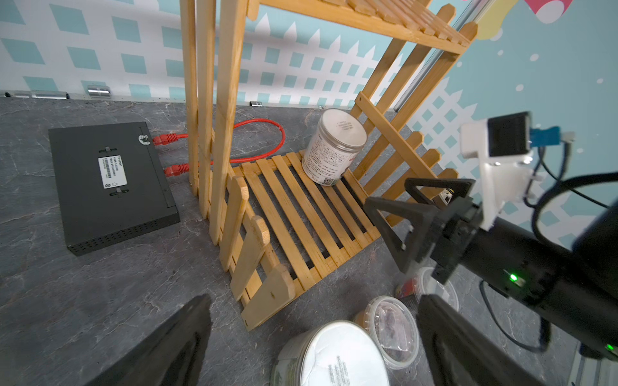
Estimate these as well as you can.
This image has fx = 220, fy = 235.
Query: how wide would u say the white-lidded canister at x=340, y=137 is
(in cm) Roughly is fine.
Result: 8 centimeters
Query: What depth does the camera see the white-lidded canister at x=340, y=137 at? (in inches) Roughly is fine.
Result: 13 inches
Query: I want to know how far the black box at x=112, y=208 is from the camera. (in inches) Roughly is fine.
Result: 10 inches
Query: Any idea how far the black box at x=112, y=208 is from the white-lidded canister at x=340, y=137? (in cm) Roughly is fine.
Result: 30 centimeters
